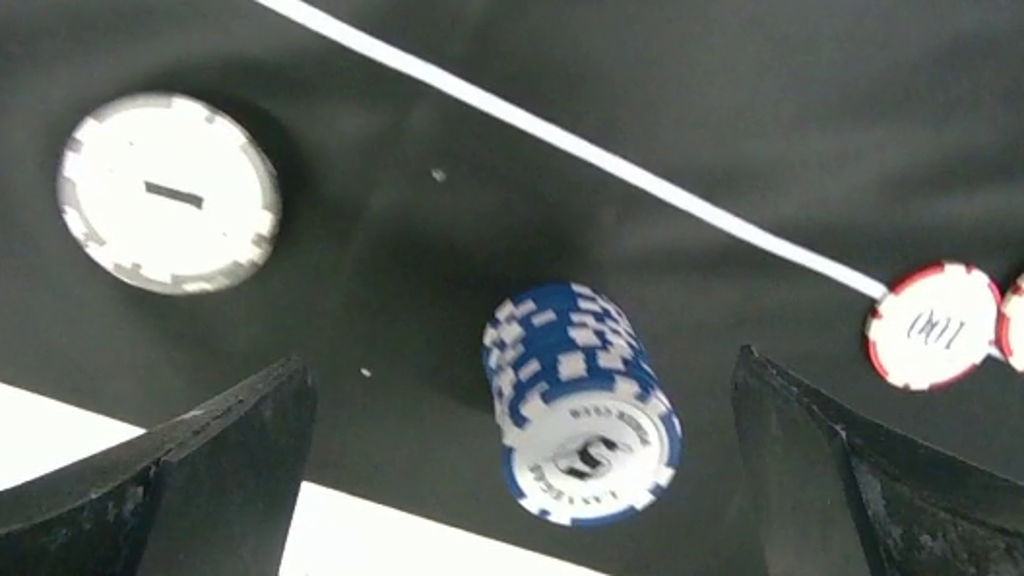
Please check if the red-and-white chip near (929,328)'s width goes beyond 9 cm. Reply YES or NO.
NO
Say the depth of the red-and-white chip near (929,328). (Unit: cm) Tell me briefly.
The z-distance from the camera to the red-and-white chip near (929,328) is 21.6 cm.
